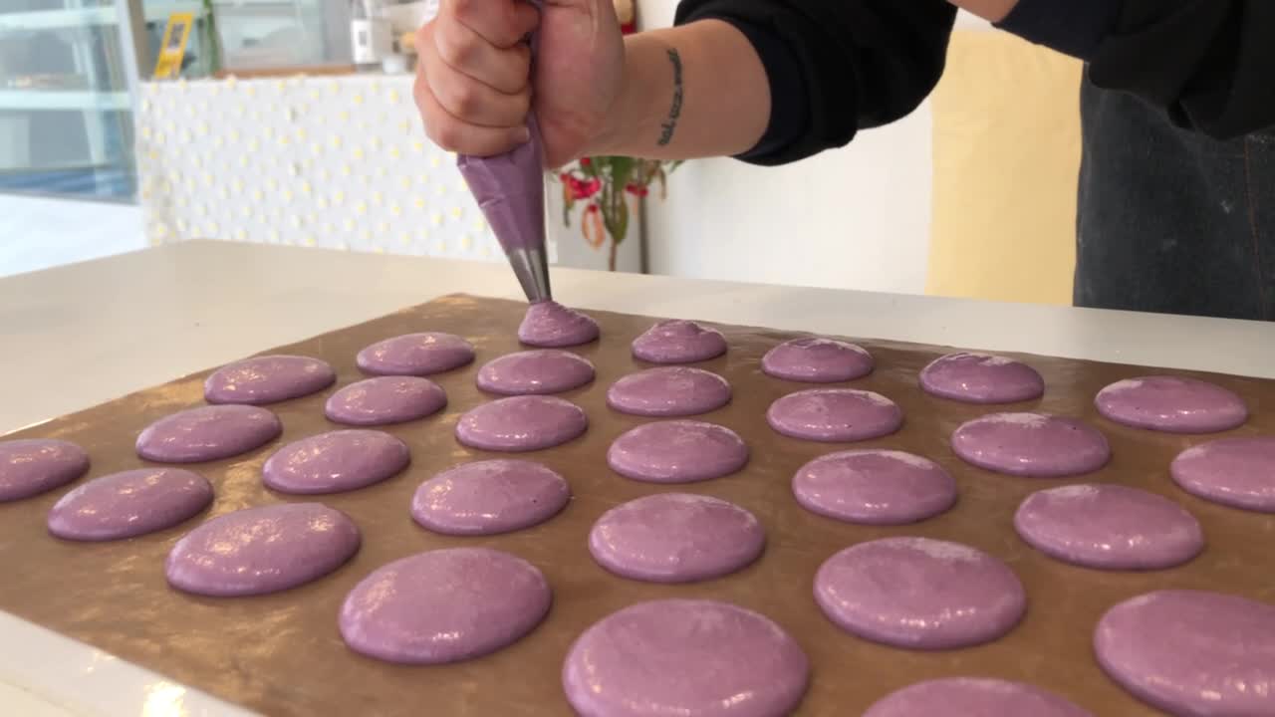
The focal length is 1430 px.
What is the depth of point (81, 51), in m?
3.704
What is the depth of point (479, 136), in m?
1.402
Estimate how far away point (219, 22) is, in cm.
343.5
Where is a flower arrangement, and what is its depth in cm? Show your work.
Position in the image: (610, 195)
Endpoints: (566, 225), (660, 159)
Apparent size = sqrt((660 - 566)^2 + (225 - 159)^2) = 115 px
Real size ≈ 22.0 cm
Distance = focal length * real size / apparent size = 1430 * 22.0 / 115 = 273.6 cm
